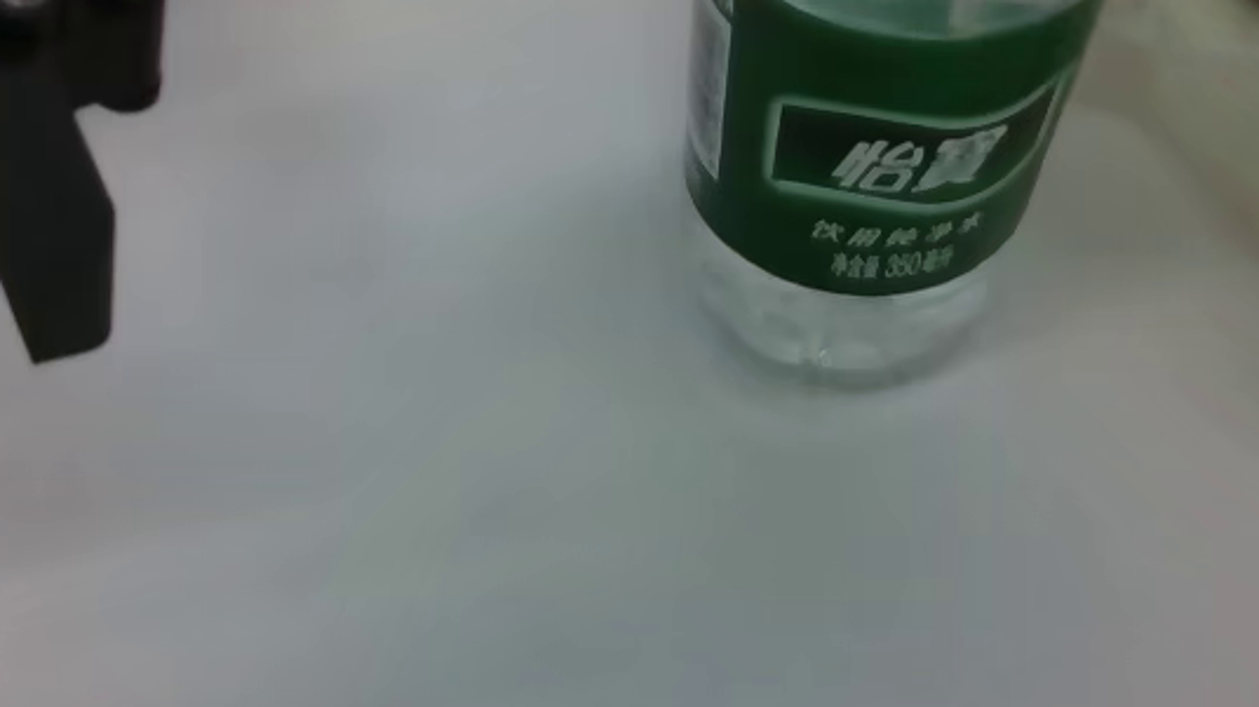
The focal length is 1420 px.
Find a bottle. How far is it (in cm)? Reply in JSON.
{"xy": [879, 76], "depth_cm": 19.3}
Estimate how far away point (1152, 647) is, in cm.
23.1
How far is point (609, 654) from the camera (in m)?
0.229
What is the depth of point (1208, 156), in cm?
27.9
